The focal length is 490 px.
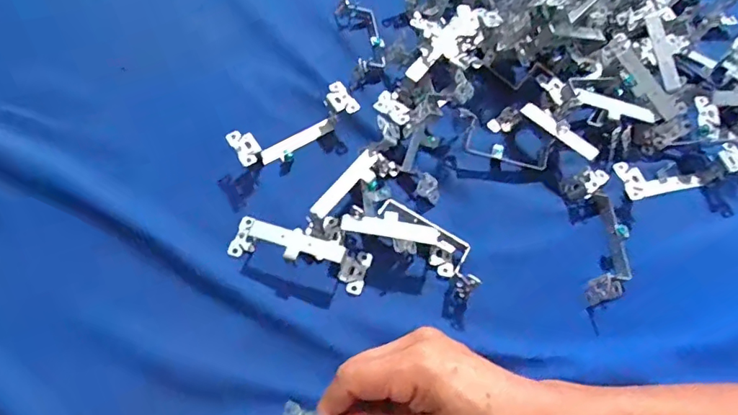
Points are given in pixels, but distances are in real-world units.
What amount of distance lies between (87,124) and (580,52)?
0.432 meters

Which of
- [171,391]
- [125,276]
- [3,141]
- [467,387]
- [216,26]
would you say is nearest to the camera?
[467,387]

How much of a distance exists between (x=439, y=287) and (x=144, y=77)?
31.1 cm

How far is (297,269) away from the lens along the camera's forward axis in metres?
0.370

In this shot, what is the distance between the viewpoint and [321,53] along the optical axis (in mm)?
462

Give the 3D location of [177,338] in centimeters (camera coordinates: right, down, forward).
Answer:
(-13.3, 9.1, 34.2)

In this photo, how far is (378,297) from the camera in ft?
1.192

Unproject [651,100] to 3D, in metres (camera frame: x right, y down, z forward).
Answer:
(0.236, -0.089, 0.412)

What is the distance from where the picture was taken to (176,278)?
0.362m

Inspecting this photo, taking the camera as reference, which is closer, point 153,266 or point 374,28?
point 153,266

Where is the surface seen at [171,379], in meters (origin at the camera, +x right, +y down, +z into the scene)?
(-0.131, 0.114, 0.328)

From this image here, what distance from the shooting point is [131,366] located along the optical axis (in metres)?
0.330

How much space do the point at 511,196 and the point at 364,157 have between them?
12.6 cm

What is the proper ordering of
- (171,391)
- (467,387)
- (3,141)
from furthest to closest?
1. (3,141)
2. (171,391)
3. (467,387)

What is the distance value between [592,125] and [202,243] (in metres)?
0.340

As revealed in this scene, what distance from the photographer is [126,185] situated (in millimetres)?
388

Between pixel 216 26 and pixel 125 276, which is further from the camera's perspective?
pixel 216 26

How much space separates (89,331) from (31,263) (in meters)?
0.070

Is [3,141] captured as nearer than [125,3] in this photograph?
Yes

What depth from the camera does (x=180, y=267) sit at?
1.201ft

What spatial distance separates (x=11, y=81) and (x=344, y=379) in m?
0.392

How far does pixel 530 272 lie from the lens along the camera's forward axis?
38.0 centimetres

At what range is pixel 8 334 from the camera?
0.334 m
